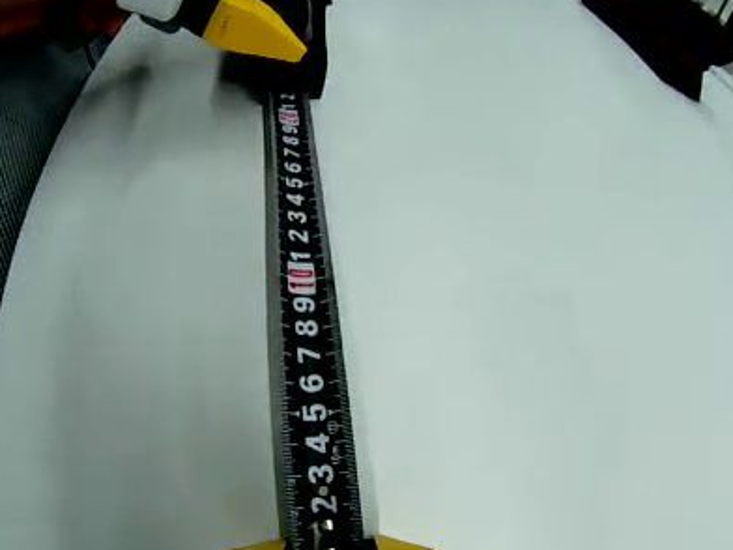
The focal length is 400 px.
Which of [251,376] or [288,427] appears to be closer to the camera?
[288,427]

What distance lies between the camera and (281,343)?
12.7 cm

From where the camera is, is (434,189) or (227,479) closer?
(227,479)

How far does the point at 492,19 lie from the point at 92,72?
35.5 cm

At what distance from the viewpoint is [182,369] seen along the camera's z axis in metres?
0.133

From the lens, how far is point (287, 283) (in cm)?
13.9

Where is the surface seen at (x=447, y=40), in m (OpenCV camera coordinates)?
(0.066, -0.185, 0.267)

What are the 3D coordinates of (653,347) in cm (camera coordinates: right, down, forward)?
(13.9, 2.7, 15.2)

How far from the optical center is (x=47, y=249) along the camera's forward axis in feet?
0.510

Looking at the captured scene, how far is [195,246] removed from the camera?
16.1 cm

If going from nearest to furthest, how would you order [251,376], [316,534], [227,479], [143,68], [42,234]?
[316,534]
[227,479]
[251,376]
[42,234]
[143,68]

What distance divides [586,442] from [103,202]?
0.823 feet

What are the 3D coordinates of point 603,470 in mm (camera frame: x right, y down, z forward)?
(98, 73, 125)

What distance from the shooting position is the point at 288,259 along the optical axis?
14.5cm

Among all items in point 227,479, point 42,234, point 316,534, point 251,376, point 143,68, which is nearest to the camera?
point 316,534

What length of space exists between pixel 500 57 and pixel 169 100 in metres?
0.234

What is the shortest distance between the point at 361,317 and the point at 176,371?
0.242 ft

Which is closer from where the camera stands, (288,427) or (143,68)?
(288,427)

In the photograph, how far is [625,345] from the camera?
15.1 centimetres

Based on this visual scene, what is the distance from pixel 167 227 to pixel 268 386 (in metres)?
0.090

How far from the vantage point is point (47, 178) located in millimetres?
181

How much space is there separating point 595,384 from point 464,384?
0.061 m

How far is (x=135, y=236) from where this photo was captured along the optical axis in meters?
0.162
